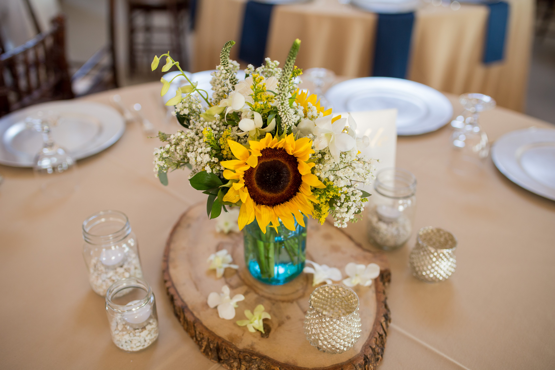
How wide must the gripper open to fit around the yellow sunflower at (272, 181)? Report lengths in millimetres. 119 mm.
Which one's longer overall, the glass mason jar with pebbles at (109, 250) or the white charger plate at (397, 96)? The white charger plate.
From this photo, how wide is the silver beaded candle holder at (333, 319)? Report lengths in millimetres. 75 mm.
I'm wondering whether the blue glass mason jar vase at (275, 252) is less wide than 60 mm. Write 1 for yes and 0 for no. 0
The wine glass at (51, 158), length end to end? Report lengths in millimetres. 173 mm.
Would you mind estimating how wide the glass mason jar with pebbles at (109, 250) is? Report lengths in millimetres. 88 mm.
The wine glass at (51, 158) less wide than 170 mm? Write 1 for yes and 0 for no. 1
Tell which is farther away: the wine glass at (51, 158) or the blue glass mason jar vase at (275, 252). The wine glass.
